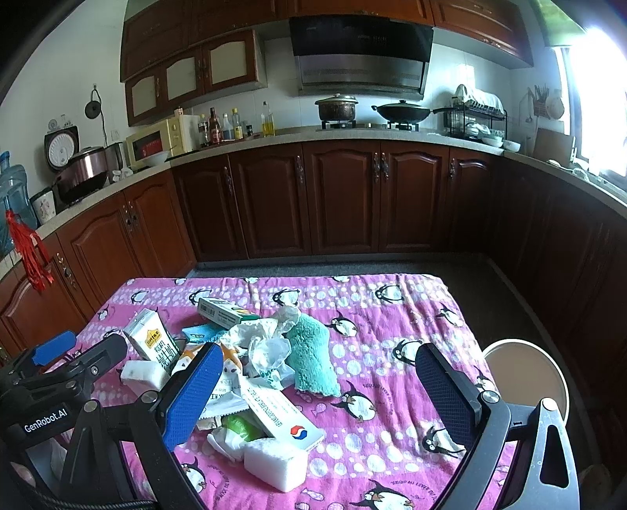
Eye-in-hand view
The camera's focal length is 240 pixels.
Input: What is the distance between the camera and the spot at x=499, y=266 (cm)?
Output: 122.4
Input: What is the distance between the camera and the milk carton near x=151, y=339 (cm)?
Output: 24.4
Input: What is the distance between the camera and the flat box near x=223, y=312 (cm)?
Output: 35.4
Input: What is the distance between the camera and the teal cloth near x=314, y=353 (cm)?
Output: 29.5
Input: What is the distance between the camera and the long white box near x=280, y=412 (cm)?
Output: 23.6
